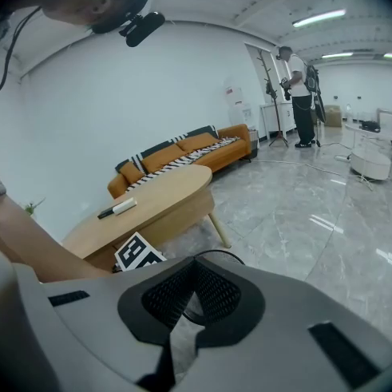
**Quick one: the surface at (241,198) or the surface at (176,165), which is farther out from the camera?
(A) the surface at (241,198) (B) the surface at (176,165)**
(B) the surface at (176,165)

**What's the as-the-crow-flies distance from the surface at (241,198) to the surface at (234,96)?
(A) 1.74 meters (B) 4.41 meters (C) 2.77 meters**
(A) 1.74 meters

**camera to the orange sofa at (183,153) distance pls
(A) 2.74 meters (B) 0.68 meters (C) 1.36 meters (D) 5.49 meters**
(C) 1.36 meters

